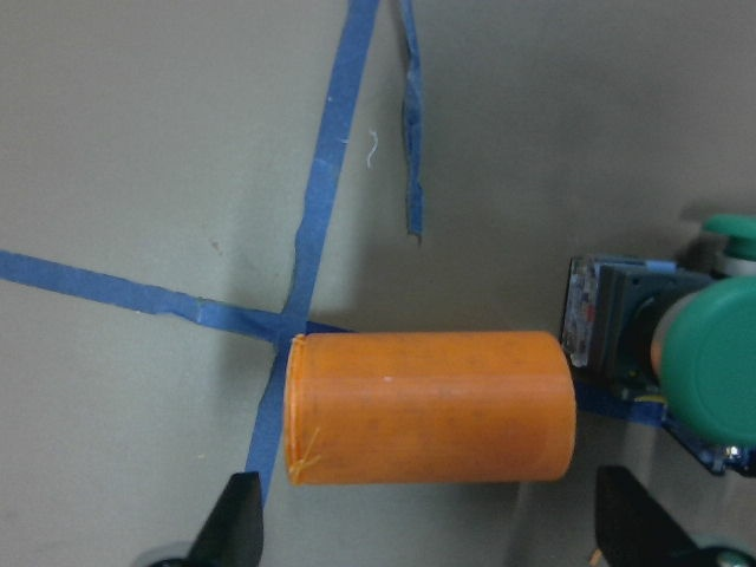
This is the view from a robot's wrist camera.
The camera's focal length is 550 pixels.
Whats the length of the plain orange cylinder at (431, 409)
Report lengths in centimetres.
8.1
